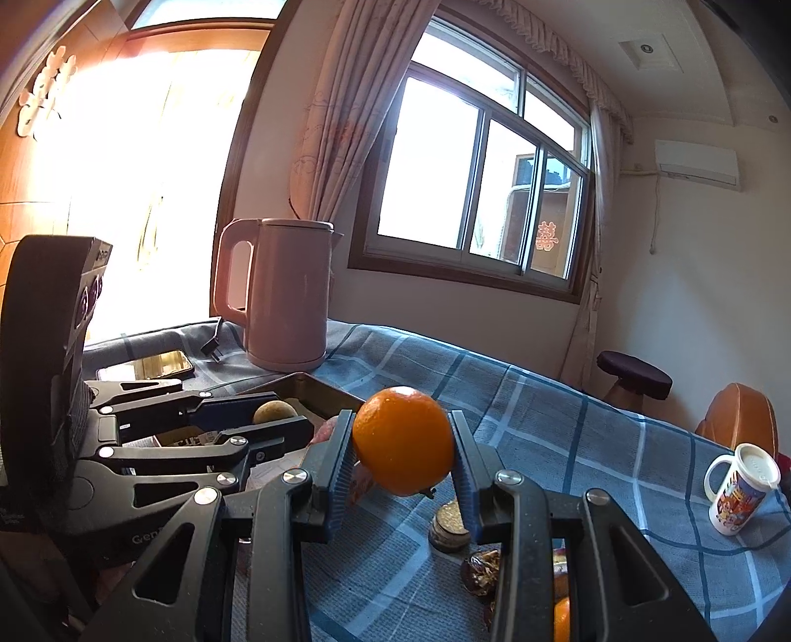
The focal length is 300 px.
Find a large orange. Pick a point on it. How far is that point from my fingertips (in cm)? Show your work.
Where the fingertips would meet: at (401, 423), depth: about 12.9 cm
Large orange: at (403, 439), depth: about 9.2 cm
Ahead = object depth - fingertip depth = 9.2 - 12.9 = -3.7 cm
Right of the fingertips: about 0.0 cm
Down from the fingertips: about -0.5 cm
Straight-line distance = sqrt(ahead^2 + right^2 + down^2) = sqrt((-3.7)^2 + 0.0^2 + (-0.5)^2) = 3.7 cm
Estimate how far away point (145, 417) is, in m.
0.113
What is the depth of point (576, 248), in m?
1.939
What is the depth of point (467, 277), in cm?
150.4
